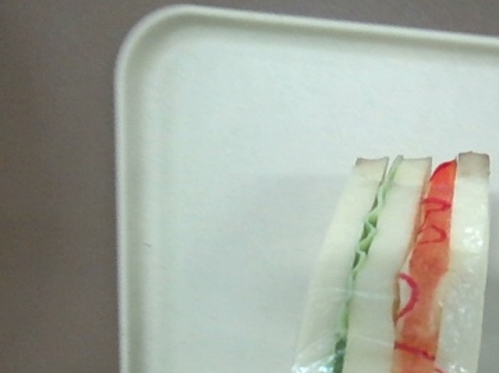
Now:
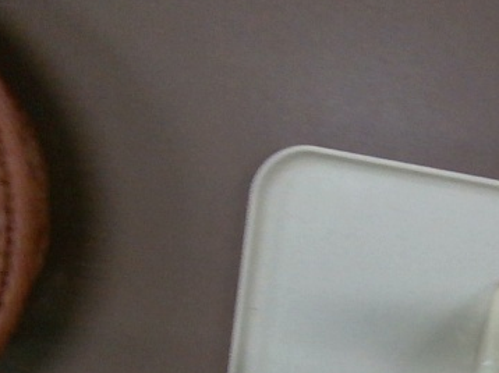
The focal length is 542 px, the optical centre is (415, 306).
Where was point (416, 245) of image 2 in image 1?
[349, 139]
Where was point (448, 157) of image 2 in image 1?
[381, 11]
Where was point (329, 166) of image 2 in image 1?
[220, 37]
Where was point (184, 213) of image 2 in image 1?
[36, 122]
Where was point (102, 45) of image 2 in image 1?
out of view
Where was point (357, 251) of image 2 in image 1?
[271, 154]
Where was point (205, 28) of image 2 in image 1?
out of view
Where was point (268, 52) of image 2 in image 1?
out of view
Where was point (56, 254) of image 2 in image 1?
out of view
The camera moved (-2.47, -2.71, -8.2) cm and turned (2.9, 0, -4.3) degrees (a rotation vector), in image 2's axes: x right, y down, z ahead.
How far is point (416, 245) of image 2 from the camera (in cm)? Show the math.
Match in image 1: (349, 139)
Lens distortion: small
With the camera's turn undone = (349, 139) rotated by (-2.9, 0, 4.3) degrees = (361, 164)
Parallax in y = 164 - 245 = -81 px
Pixels from centre = 164 - 306 = -142 px
Depth = (focal length · move down - pixels from centre · move ahead) / parallax = (542 · (-2.71) - (-142) · (-8.2)) / (-81) = (-1468.82 - 1164.4) / (-81) = -2633.22 / (-81) = 32.5 cm
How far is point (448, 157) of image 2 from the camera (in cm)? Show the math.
Match in image 1: (381, 11)
Lens distortion: small
With the camera's turn undone = (381, 11) rotated by (-2.9, 0, 4.3) degrees = (403, 44)
Parallax in y = 44 - 157 = -113 px
Pixels from centre = 44 - 306 = -262 px
Depth = (focal length · move down - pixels from centre · move ahead) / parallax = (542 · (-2.71) - (-262) · (-8.2)) / (-113) = (-1468.82 - 2148.4) / (-113) = -3617.22 / (-113) = 32.0 cm
